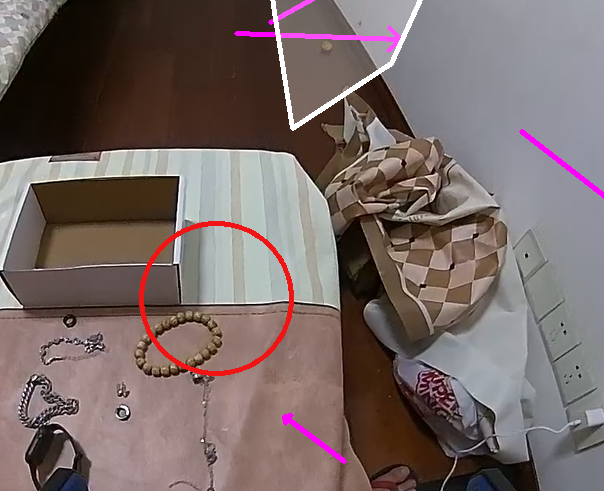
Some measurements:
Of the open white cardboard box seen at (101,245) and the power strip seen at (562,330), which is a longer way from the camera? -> The power strip.
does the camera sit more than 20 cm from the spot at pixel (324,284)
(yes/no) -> Yes.
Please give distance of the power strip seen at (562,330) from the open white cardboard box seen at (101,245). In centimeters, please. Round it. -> 77 cm.
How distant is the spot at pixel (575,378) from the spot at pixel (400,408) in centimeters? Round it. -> 37 cm.
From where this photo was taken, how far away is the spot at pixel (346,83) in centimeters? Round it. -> 162 cm.
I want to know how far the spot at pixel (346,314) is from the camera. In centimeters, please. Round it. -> 98 cm.
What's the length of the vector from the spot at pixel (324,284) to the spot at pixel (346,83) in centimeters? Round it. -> 131 cm.
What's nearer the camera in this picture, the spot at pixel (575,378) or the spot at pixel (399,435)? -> The spot at pixel (575,378).
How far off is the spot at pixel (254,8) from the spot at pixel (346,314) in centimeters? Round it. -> 167 cm.
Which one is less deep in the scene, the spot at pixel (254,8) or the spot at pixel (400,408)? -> The spot at pixel (400,408).
